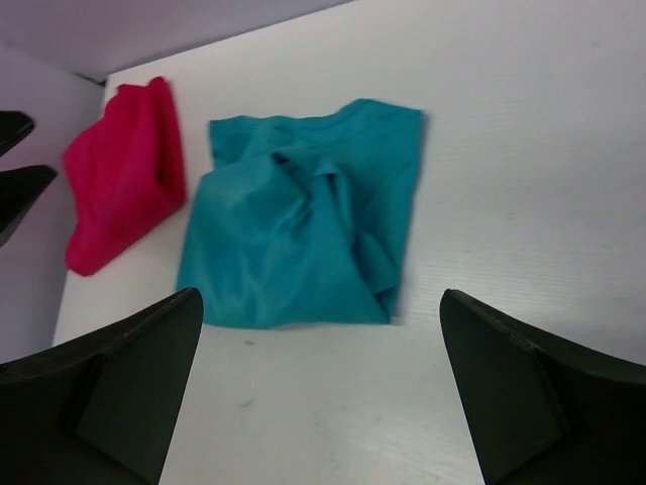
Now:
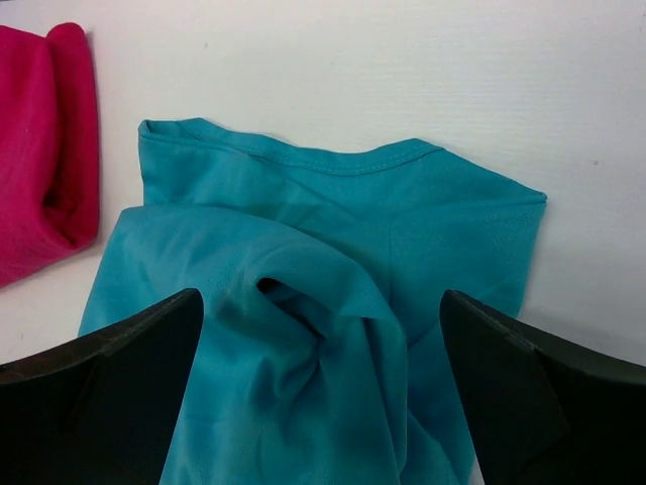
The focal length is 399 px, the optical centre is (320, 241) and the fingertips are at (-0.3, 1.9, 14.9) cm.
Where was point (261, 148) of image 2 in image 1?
[278, 122]
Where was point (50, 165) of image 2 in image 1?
[157, 158]
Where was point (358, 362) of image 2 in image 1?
[324, 197]
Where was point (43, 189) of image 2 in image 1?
[155, 172]
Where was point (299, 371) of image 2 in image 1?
[300, 211]
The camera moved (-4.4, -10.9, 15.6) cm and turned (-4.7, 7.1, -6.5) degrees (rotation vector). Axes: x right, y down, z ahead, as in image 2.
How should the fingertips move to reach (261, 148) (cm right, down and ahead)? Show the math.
Same point in image 1: (278, 122)
Lens distortion: small
Corrected for the turn = (278, 122) rotated by (4.7, -7.1, 6.5) degrees = (242, 76)
Disparity in y = 76 - 148 = -72 px
Pixels from centre = 76 - 241 = -165 px
Depth = (focal length * move down - pixels from centre * move ahead) / disparity = (399 * (-10.9) - (-165) * 15.6) / (-72) = (-4349.1 - (-2574)) / (-72) = -1775.1 / (-72) = 24.7 cm
Right of the camera = (x - centre x) * depth / focal length = (261 - 320) * 24.7 / 399 = -3.7 cm
Down from the camera = (y - centre y) * depth / focal length = (148 - 241) * 24.7 / 399 = -5.8 cm
Offset = (right, down, depth) - fingertips = (-3.7, -5.8, 24.7) - (-0.3, 1.9, 14.9) = (-3.4, -7.7, 9.8) cm
Between the fingers? no
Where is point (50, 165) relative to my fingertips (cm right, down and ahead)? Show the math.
Same point in image 1: (157, 158)
Lens distortion: small
Corrected for the turn = (157, 158) rotated by (4.7, -7.1, 6.5) degrees = (105, 94)
Disparity in y = 94 - 165 = -71 px
Pixels from centre = 94 - 241 = -147 px
Depth = (focal length * move down - pixels from centre * move ahead) / disparity = (399 * (-10.9) - (-147) * 15.6) / (-71) = (-4349.1 - (-2293.2)) / (-71) = -2055.9 / (-71) = 29.0 cm
Right of the camera ≈ -19.9 cm
Down from the camera ≈ -5.6 cm
Offset = (right, down, depth) - fingertips = (-19.9, -5.6, 29.0) - (-0.3, 1.9, 14.9) = (-19.6, -7.5, 14.1) cm
Between the fingers? no
